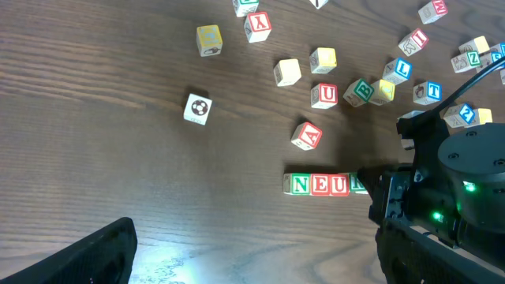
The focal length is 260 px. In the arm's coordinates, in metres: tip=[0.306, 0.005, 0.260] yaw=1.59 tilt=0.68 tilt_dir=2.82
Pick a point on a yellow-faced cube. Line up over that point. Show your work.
Yellow-faced cube: pixel (209, 39)
Spot straight below the gripper: (202, 200)
Gap right in the image ≈ -0.004 m
Gap up in the image ≈ 0.220 m
Image right, in the arm's axes = (cos(yaw), sin(yaw)) = (cos(1.59), sin(1.59)) = (-0.019, 1.000)
Image up, in the arm's axes = (-sin(yaw), cos(yaw)) = (-1.000, -0.019)
Move = gap right * image right + gap up * image up = -0.004 * (-0.019, 1.000) + 0.220 * (-1.000, -0.019) = (-0.220, -0.008) m
Target = tip + move = (0.306, 0.005) + (-0.220, -0.008) = (0.086, -0.003) m
Distance to move = sqrt((-0.220)^2 + (-0.008)^2) = 0.220 m
Lined up before the move (within 0.02 m)? 0.220 >= 0.02, so no
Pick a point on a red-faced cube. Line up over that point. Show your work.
Red-faced cube: pixel (323, 93)
Spot straight below the gripper: (202, 200)
Gap right in the image ≈ 0.170 m
Gap up in the image ≈ 0.160 m
Image right, in the arm's axes = (cos(yaw), sin(yaw)) = (cos(1.59), sin(1.59)) = (-0.019, 1.000)
Image up, in the arm's axes = (-sin(yaw), cos(yaw)) = (-1.000, -0.019)
Move = gap right * image right + gap up * image up = 0.170 * (-0.019, 1.000) + 0.160 * (-1.000, -0.019) = (-0.163, 0.167) m
Target = tip + move = (0.306, 0.005) + (-0.163, 0.167) = (0.143, 0.172) m
Distance to move = sqrt((-0.163)^2 + 0.167^2) = 0.233 m
Lined up before the move (within 0.02 m)? 0.233 >= 0.02, so no
